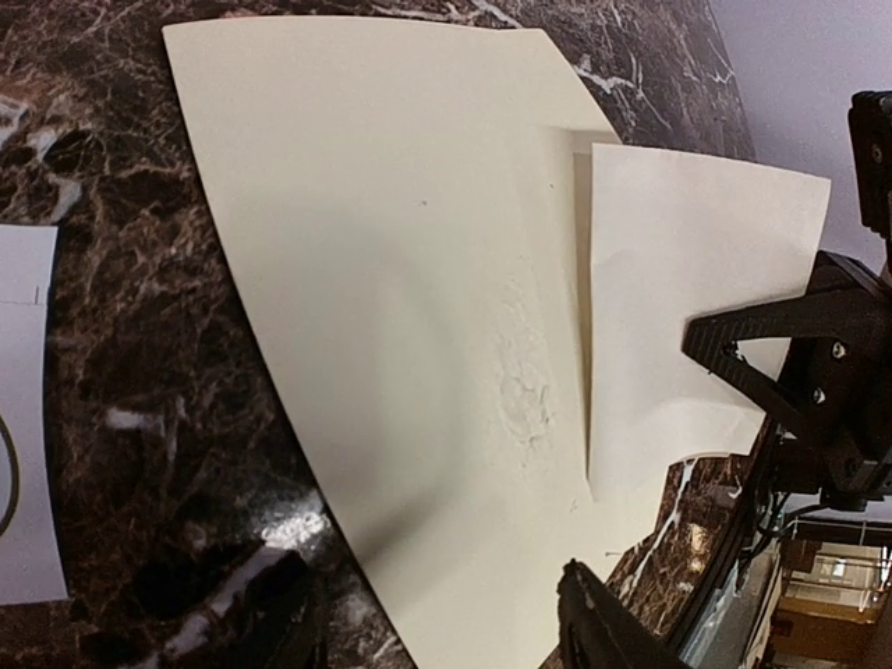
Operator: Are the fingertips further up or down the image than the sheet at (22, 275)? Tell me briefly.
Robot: In the image, the fingertips appear further down.
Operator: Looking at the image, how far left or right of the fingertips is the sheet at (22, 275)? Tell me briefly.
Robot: 0.069 m to the left, roughly.
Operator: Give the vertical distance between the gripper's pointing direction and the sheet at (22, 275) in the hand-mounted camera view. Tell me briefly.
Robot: 0.073 m up in the tool frame.
